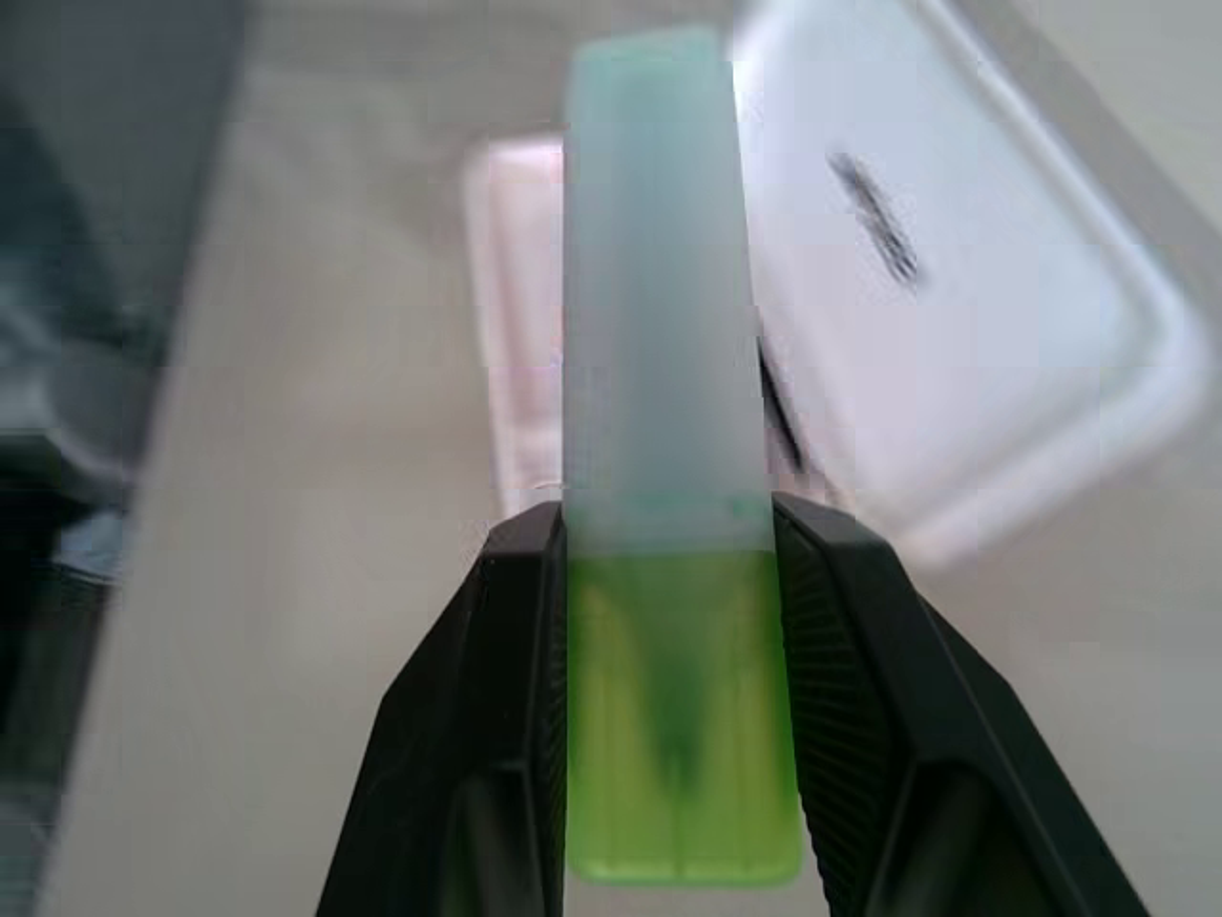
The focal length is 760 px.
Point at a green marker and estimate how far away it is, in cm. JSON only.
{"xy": [680, 746], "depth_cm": 8.3}
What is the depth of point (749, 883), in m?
0.079
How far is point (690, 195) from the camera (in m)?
0.109
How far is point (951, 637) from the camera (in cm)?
6.6
